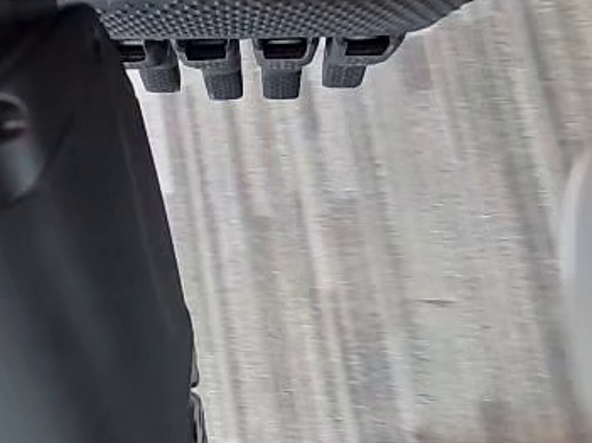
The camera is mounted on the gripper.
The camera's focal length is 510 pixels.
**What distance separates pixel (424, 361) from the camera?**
approximately 58.2 centimeters

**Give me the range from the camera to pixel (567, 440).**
approximately 55.2 centimeters

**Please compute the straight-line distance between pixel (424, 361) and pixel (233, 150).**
approximately 32.4 centimeters

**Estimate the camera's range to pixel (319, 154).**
approximately 61.2 centimeters

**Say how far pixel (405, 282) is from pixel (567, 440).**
approximately 20.4 centimeters

